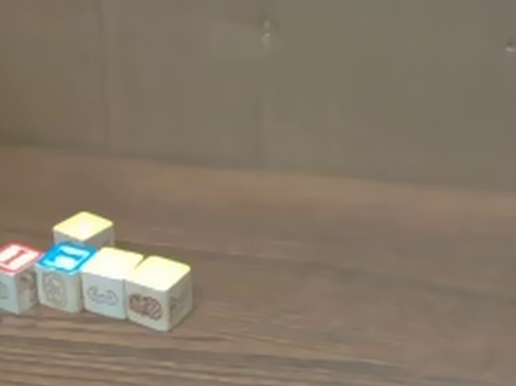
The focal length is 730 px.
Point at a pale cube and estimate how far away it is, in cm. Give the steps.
Position in the image: (159, 282)
Edge pixels: (149, 327), (169, 258)
Span in the image = √((169 − 149)² + (327 − 258)²) = 72 px
Physical span ≈ 4.3 cm
Depth = focal length × physical span / span in the image = 730 × 4.3 / 72 = 43.6 cm
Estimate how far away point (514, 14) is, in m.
0.53
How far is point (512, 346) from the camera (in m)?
0.41
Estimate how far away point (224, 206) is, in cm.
58.2
